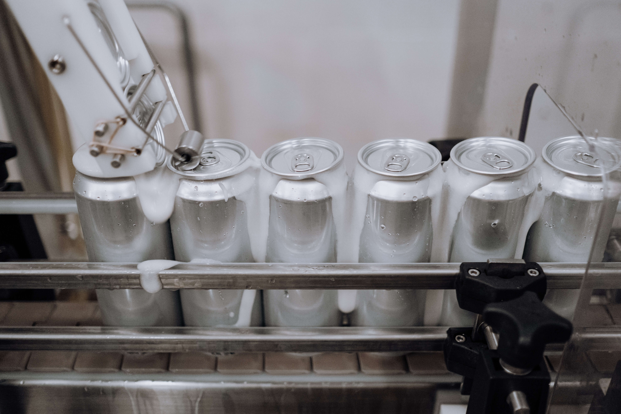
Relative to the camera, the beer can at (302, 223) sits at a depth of 36.1 cm.
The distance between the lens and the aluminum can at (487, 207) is 35.1 cm.
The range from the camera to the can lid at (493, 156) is 38.1 cm.
